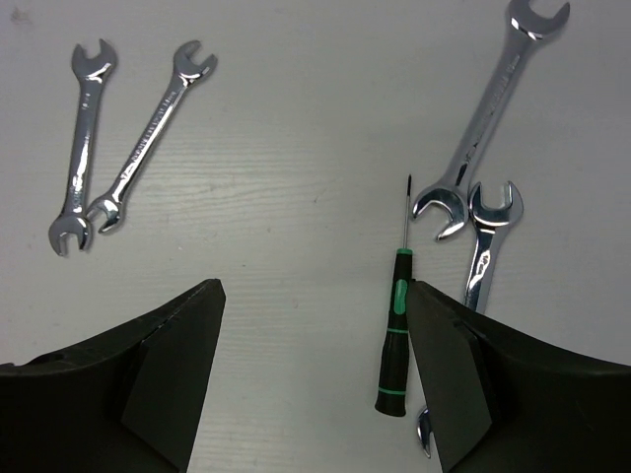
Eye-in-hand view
Which side of the frame should the arm head for if it wants to touch the silver open-end wrench seen at (x=528, y=29): left or right?
right

For the silver open-end wrench seen at (x=528, y=29) to be deleted by the crop, which half of the frame should be trimmed off, left or right?
right

